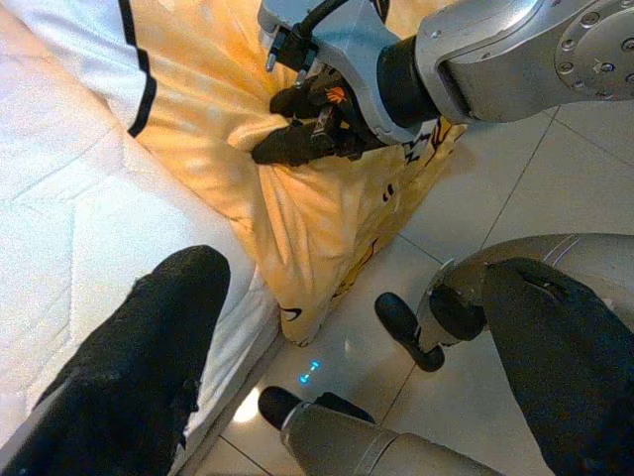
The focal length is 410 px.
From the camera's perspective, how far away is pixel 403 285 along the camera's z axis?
86.0 centimetres

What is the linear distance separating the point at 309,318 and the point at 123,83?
251 mm

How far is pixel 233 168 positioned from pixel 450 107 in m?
0.146

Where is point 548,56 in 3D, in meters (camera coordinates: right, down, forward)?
(0.097, -0.079, 0.172)

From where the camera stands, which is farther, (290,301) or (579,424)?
(290,301)

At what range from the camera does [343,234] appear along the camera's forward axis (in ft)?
1.133

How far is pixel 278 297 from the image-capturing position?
0.324 m

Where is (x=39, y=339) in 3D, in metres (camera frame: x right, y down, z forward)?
(-0.161, 0.057, 0.228)

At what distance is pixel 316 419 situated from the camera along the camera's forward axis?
0.416 metres

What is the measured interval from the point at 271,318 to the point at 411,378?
539 mm

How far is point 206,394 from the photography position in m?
0.297

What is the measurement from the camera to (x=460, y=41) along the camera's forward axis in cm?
18.6

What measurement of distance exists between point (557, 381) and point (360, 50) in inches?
7.14

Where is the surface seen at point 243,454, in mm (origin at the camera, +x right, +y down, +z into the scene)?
(-142, 388, 726)

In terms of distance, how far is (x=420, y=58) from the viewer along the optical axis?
0.654 ft

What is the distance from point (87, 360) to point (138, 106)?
22.2 centimetres

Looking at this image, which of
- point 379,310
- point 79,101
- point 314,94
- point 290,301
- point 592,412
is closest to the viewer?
point 592,412

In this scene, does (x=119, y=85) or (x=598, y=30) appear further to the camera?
(x=119, y=85)

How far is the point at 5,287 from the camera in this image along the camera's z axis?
23.0 cm

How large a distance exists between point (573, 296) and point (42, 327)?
0.858 feet

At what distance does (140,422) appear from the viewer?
0.062 metres

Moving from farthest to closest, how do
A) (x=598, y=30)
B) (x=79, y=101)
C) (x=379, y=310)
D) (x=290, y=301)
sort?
(x=379, y=310), (x=290, y=301), (x=79, y=101), (x=598, y=30)

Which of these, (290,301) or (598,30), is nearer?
(598,30)
